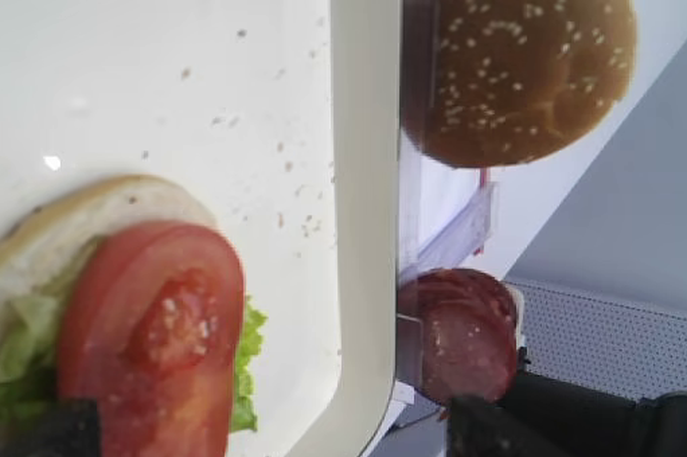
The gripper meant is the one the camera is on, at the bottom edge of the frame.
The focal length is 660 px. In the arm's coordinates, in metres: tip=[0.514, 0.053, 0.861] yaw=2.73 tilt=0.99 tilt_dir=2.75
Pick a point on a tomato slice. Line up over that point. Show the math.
Tomato slice: pixel (153, 315)
Spot straight below the gripper: (95, 378)
Gap right in the picture ≈ 0.018 m
Gap up in the picture ≈ 0.009 m
Picture right, in the arm's axes = (cos(yaw), sin(yaw)) = (cos(2.73), sin(2.73)) = (-0.916, 0.400)
Picture up, in the arm's axes = (-sin(yaw), cos(yaw)) = (-0.400, -0.916)
Move = gap right · picture right + gap up · picture up = 0.018 · (-0.916, 0.400) + 0.009 · (-0.400, -0.916) = (-0.020, -0.001) m
Goal = tip + move = (0.514, 0.053) + (-0.020, -0.001) = (0.494, 0.052) m
Distance to move = √((-0.020)² + (-0.001)²) = 0.02002 m
Lined up before moving (within 0.02 m)? 0.02002 ≥ 0.02, so no
